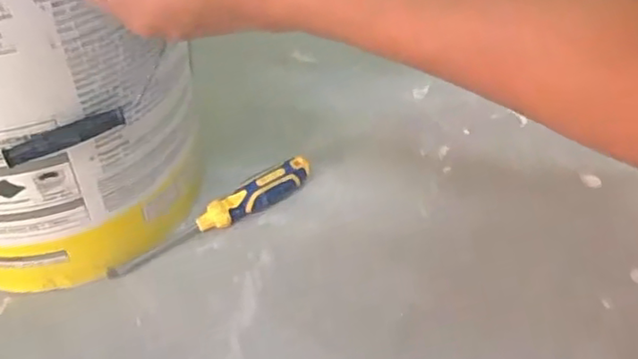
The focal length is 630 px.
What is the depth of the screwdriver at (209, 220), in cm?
58.9
